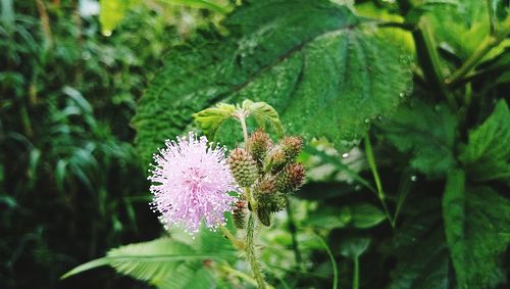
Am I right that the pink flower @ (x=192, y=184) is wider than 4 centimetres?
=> No.
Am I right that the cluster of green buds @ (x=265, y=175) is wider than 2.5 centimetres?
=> No.
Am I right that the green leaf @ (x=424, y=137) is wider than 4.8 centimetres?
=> No.
